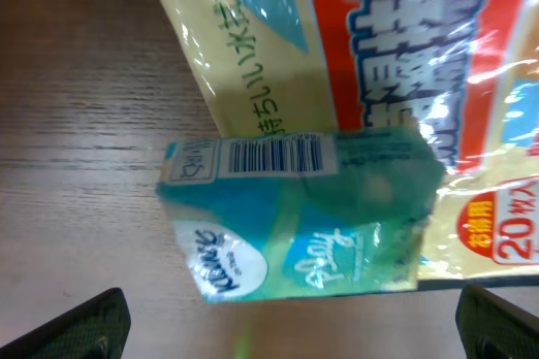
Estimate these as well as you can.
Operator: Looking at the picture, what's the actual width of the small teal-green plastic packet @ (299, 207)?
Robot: Approx. 0.067 m.
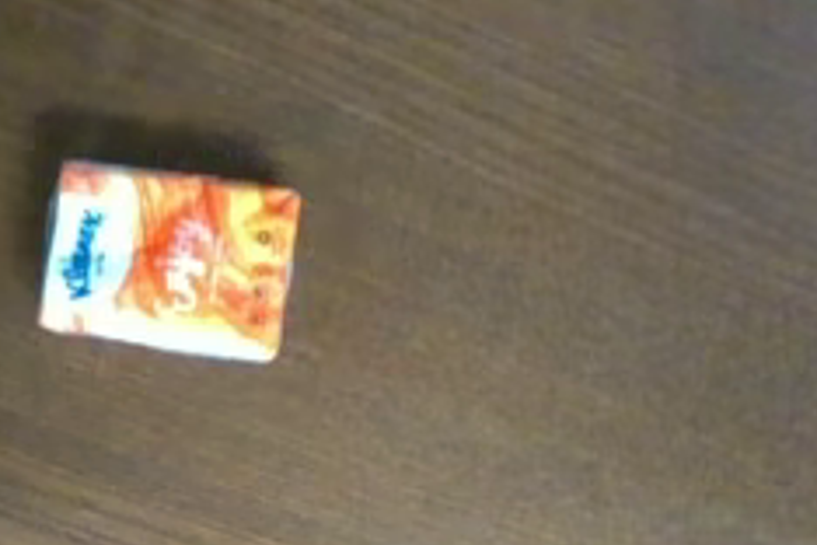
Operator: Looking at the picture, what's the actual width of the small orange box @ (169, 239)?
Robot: Approx. 0.072 m.
